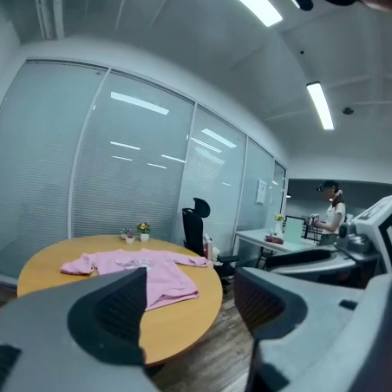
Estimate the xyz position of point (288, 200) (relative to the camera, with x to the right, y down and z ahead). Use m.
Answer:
(2.814, 0.115, 3.512)

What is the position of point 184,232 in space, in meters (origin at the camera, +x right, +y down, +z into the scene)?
(-0.145, 0.454, 1.563)

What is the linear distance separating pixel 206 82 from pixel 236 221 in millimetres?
2242

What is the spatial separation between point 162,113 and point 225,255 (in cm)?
223.5

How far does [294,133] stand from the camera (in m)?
3.171

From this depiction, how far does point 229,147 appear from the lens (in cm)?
193.4

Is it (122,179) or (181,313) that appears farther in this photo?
(122,179)

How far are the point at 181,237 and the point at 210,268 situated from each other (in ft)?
2.887

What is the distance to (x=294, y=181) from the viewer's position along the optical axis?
3.397 m

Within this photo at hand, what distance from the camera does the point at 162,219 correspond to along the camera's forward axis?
4.660 ft

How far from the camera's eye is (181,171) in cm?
150.7

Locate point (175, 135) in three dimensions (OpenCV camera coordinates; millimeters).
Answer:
(-234, -710, 1439)

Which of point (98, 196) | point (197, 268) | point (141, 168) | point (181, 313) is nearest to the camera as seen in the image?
point (181, 313)

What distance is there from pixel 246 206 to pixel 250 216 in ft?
0.794

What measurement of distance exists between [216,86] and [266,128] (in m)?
1.552

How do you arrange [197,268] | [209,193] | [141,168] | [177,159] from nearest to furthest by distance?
[197,268], [141,168], [177,159], [209,193]

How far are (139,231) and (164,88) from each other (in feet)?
5.246

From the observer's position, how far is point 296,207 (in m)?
3.297

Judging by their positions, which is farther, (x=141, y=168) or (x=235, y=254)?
(x=235, y=254)

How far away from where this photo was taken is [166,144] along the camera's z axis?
1.388 meters

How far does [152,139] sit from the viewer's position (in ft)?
4.273

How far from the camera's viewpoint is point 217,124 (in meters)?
1.779

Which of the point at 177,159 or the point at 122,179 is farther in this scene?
the point at 177,159
